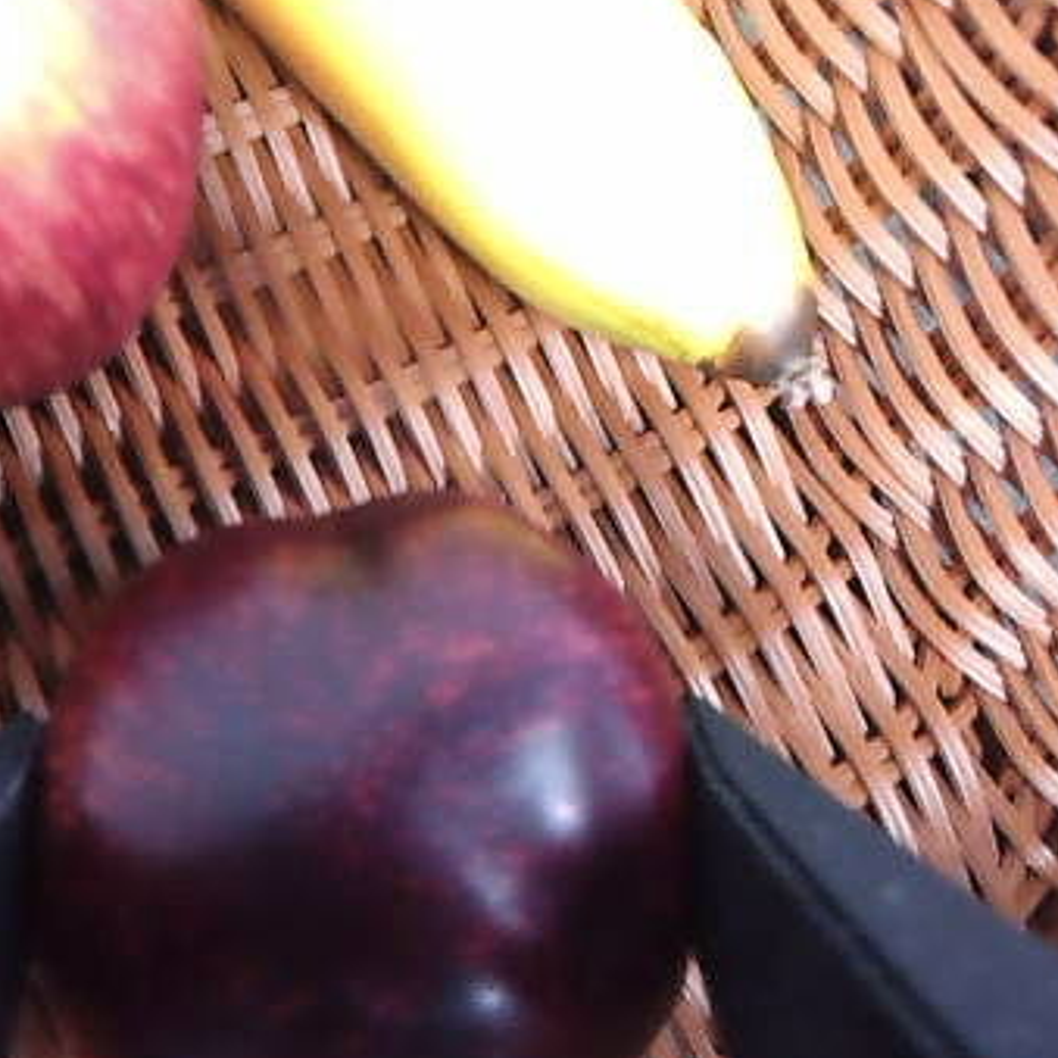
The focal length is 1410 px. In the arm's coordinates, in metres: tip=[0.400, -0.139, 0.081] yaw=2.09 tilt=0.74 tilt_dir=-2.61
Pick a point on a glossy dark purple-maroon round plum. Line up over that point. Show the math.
Glossy dark purple-maroon round plum: at (360, 813)
Going straight down, the gripper lands at: (378, 748)
Gap right in the image ≈ -0.001 m
Gap up in the image ≈ -0.008 m
Image right, in the arm's axes = (cos(yaw), sin(yaw)) = (cos(2.09), sin(2.09)) = (-0.496, 0.868)
Image up, in the arm's axes = (-sin(yaw), cos(yaw)) = (-0.868, -0.496)
Move = gap right × image right + gap up × image up = -0.001 × (-0.496, 0.868) + (-0.008) × (-0.868, -0.496) = (0.007, 0.003) m
New position = tip + move = (0.400, -0.139) + (0.007, 0.003) = (0.407, -0.136) m
Distance to move = √(0.007² + 0.003²) = 0.008 m
Already lined up (within 0.02 m)? 0.008 < 0.02, so yes
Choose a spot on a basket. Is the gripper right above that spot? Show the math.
Basket: at (1018, 585)
Going straight down, the gripper lands at: (378, 748)
Gap right in the image ≈ 0.073 m
Gap up in the image ≈ 0.023 m
Image right, in the arm's axes = (cos(yaw), sin(yaw)) = (cos(2.09), sin(2.09)) = (-0.496, 0.868)
Image up, in the arm's axes = (-sin(yaw), cos(yaw)) = (-0.868, -0.496)
Move = gap right × image right + gap up × image up = 0.073 × (-0.496, 0.868) + 0.023 × (-0.868, -0.496) = (-0.056, 0.052) m
New position = tip + move = (0.400, -0.139) + (-0.056, 0.052) = (0.344, -0.087) m
Distance to move = √((-0.056)² + 0.052²) = 0.076 m
Lined up (within 0.02 m)? 0.076 ≥ 0.02, so no
